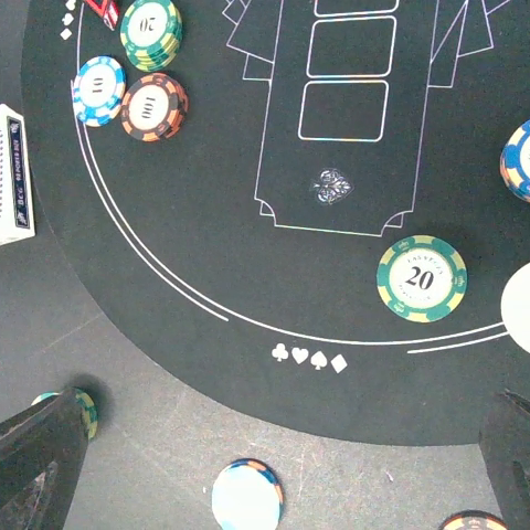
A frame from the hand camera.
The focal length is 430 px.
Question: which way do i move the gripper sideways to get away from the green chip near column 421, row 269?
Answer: Left.

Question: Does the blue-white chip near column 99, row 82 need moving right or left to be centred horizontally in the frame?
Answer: Right.

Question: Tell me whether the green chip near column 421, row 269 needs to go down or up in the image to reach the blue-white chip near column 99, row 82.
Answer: Up.

